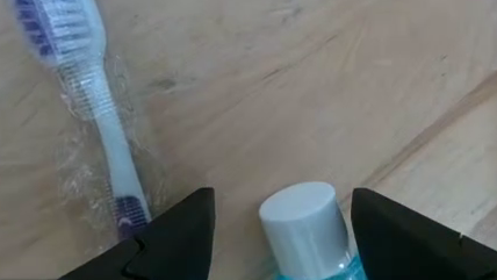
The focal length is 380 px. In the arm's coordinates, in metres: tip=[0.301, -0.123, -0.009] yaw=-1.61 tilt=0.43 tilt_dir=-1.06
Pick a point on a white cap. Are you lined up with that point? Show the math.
White cap: at (318, 271)
Going straight down, the gripper lands at: (280, 200)
Error right in the picture ≈ 0.003 m
Error up in the picture ≈ -0.014 m
Picture right, in the arm's axes = (cos(yaw), sin(yaw)) = (cos(-1.61), sin(-1.61)) = (-0.039, -0.999)
Picture up, in the arm's axes = (-sin(yaw), cos(yaw)) = (0.999, -0.039)
Move = error right × picture right + error up × picture up = 0.003 × (-0.039, -0.999) + (-0.014) × (0.999, -0.039) = (-0.014, -0.002) m
New position = tip + move = (0.301, -0.123) + (-0.014, -0.002) = (0.287, -0.125) m
Length of the move = √((-0.014)² + (-0.002)²) = 0.014 m
Lined up (within 0.02 m)? 0.014 < 0.02, so yes
